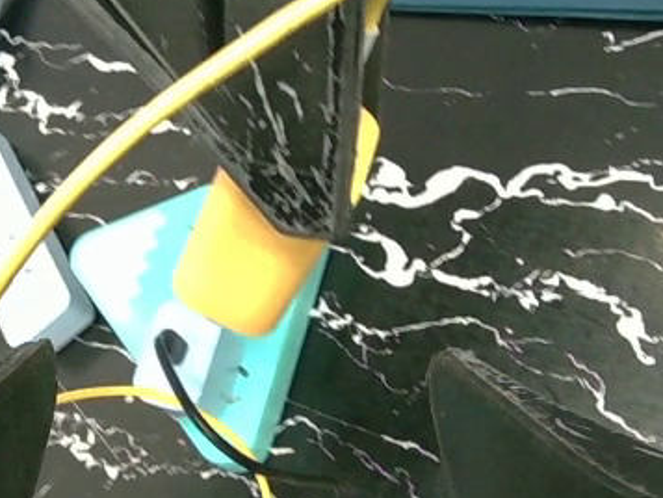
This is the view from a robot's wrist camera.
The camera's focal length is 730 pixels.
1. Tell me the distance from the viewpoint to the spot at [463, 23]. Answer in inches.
around 15.3 inches
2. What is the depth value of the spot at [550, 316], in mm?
around 312 millimetres
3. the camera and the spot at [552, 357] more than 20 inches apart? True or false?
false
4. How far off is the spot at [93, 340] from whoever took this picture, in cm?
around 38.1 centimetres
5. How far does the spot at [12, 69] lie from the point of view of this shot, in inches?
around 19.8 inches
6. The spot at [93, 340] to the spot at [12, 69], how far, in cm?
around 23.8 centimetres
